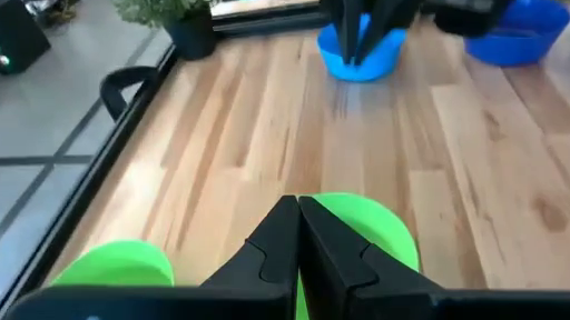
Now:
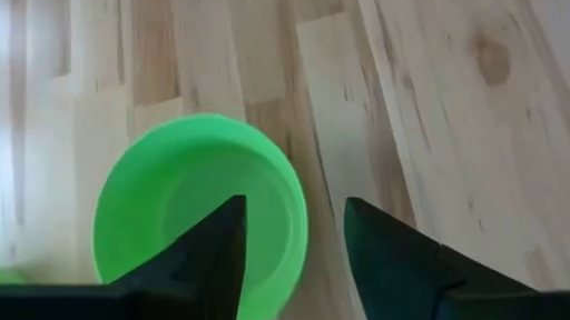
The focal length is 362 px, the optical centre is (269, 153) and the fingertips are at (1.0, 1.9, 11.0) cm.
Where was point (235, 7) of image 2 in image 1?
[367, 153]
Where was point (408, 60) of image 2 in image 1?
[488, 206]
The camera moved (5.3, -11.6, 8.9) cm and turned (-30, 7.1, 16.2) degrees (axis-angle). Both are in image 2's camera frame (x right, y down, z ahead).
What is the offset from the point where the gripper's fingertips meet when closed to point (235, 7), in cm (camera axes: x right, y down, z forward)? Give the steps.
In image 1: (367, 153)
Lens distortion: small
With the camera's turn undone = (367, 153) rotated by (30, -7.1, -16.2) degrees = (298, -78)
Shift in y = -78 - 7 = -85 px
Pixels from centre = -78 - 153 = -231 px
Depth = (focal length * move down - pixels from centre * move ahead) / shift = (362 * (-11.6) - (-231) * 8.9) / (-85) = (-4199.2 - (-2055.9)) / (-85) = -2143.3 / (-85) = 25.2 cm
Right of the camera = (x - centre x) * depth / focal length = (235 - 269) * 25.2 / 362 = -2.4 cm
Down from the camera = (y - centre y) * depth / focal length = (7 - 153) * 25.2 / 362 = -10.2 cm
From the fingertips = (right, down, depth) - fingertips = (-2.4, -10.2, 25.2) - (1.0, 1.9, 11.0) = (-3.4, -12.1, 14.2) cm
Between the fingers? no
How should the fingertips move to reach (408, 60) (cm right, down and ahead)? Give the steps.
In image 1: (488, 206)
Lens distortion: small
With the camera's turn undone = (488, 206) rotated by (30, -7.1, -16.2) degrees = (428, -48)
Shift in y = -48 - 60 = -108 px
Pixels from centre = -48 - 153 = -201 px
Depth = (focal length * move down - pixels from centre * move ahead) / shift = (362 * (-11.6) - (-201) * 8.9) / (-108) = (-4199.2 - (-1788.9)) / (-108) = -2410.3 / (-108) = 22.3 cm
Right of the camera = (x - centre x) * depth / focal length = (408 - 269) * 22.3 / 362 = 8.6 cm
Down from the camera = (y - centre y) * depth / focal length = (60 - 153) * 22.3 / 362 = -5.7 cm
From the fingertips = (right, down, depth) - fingertips = (8.6, -5.7, 22.3) - (1.0, 1.9, 11.0) = (7.6, -7.6, 11.3) cm
Between the fingers? no
